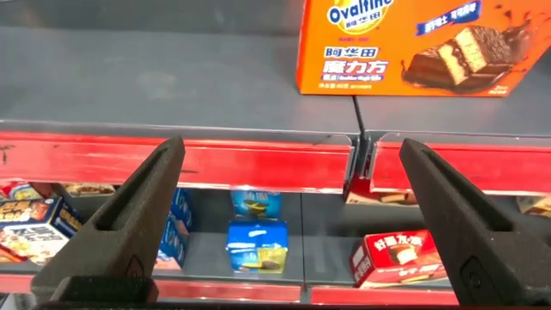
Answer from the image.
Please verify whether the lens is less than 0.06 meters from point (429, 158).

Nope.

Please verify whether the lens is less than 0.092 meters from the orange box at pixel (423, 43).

Nope.

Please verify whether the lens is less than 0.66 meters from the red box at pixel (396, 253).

Yep.

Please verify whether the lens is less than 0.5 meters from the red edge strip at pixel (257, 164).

Yep.

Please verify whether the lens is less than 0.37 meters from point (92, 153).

Yep.

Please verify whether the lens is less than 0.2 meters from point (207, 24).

Nope.

